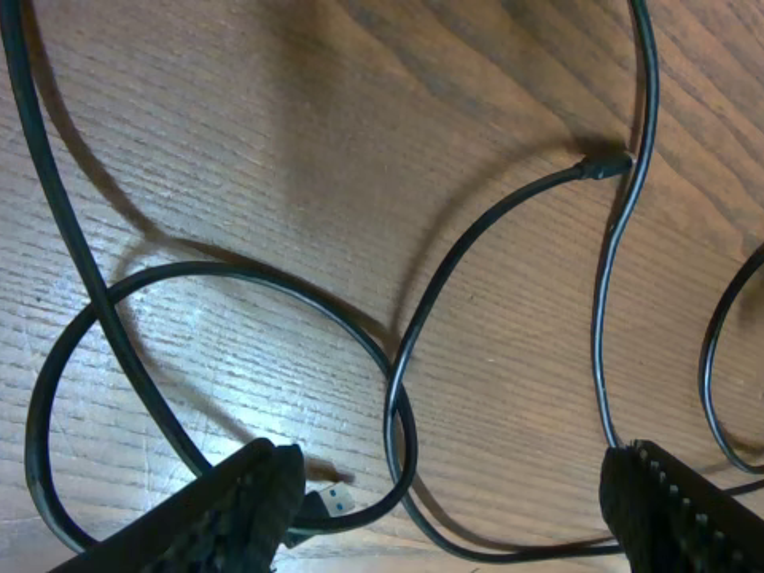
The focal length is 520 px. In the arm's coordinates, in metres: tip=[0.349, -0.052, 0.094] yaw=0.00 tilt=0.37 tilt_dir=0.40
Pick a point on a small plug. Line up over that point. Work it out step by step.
Small plug: pixel (600, 167)
Where the gripper would land: (355, 294)
Error right in the image ≈ 0.094 m
Error up in the image ≈ 0.045 m
Image right, in the arm's axes = (cos(yaw), sin(yaw)) = (cos(0.00), sin(0.00)) = (1.000, 0.000)
Image up, in the arm's axes = (-sin(yaw), cos(yaw)) = (0.000, 1.000)
Move = error right × image right + error up × image up = 0.094 × (1.000, 0.000) + 0.045 × (0.000, 1.000) = (0.094, 0.045) m
Goal = tip + move = (0.349, -0.052) + (0.094, 0.045) = (0.443, -0.007) m
Length of the move = √(0.094² + 0.045²) = 0.104 m
Lined up already (within 0.02 m)? 0.104 ≥ 0.02, so no
